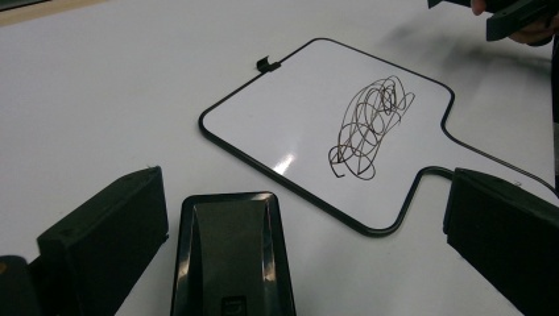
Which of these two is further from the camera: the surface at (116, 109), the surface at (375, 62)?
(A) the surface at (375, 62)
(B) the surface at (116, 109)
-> A
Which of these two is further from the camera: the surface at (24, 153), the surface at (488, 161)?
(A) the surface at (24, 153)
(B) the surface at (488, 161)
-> B
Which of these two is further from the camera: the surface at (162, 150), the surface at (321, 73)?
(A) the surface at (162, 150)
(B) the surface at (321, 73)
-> B
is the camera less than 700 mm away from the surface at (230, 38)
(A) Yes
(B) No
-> A
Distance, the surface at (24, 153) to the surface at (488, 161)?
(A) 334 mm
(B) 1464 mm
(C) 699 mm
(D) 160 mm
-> A
